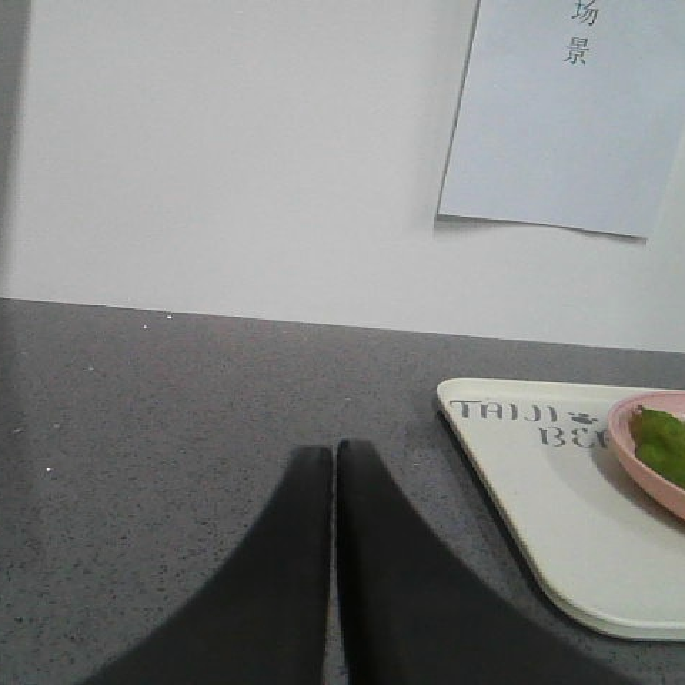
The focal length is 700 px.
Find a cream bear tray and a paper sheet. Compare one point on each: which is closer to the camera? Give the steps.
Cream bear tray: pixel (560, 500), depth ≈ 40.2 cm
Paper sheet: pixel (575, 107), depth ≈ 64.2 cm
Depths: 40.2 < 64.2
Closer to the camera: cream bear tray
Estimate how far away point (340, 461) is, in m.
0.11
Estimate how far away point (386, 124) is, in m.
0.65
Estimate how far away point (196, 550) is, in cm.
32.6
